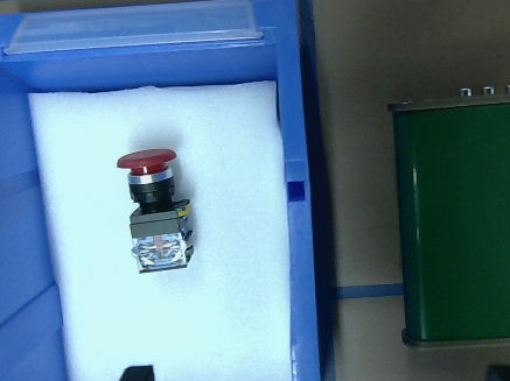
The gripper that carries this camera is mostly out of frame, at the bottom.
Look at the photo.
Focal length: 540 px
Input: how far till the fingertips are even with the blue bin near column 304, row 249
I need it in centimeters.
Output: About 11.0 cm along the axis.
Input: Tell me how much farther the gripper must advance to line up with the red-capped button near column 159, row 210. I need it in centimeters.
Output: 19.4 cm from the fingertips.
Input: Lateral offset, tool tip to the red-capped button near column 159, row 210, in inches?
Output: Estimate: 3.7 in left.
